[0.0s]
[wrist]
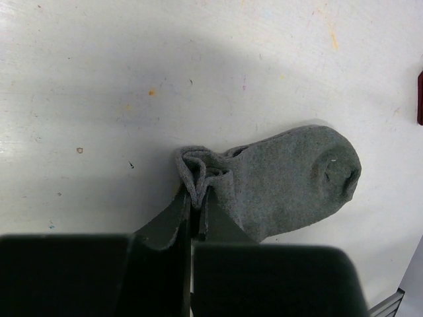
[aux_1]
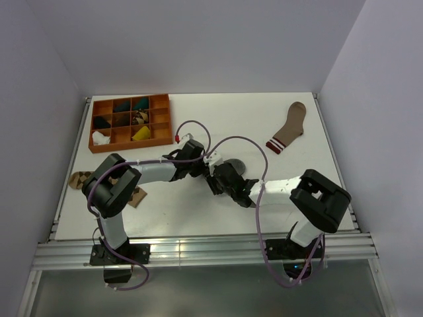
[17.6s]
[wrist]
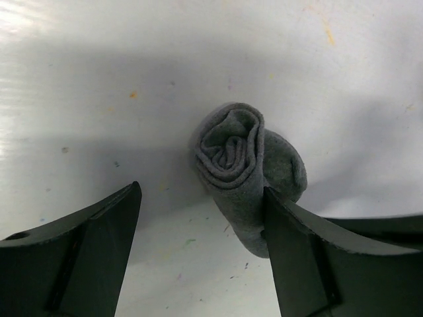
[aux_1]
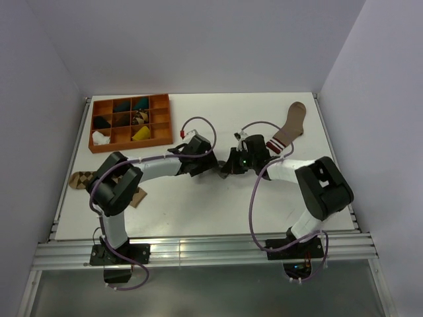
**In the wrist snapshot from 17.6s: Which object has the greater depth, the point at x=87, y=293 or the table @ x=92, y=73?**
the table @ x=92, y=73

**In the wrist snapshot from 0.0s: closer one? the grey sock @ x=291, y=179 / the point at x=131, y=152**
the point at x=131, y=152

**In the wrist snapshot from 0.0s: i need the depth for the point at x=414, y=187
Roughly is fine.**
382 millimeters

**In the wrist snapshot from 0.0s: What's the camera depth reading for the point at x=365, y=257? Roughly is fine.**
365 millimeters

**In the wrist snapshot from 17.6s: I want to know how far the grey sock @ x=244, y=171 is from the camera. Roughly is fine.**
138 millimeters

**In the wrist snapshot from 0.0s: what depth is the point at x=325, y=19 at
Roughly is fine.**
175 millimeters

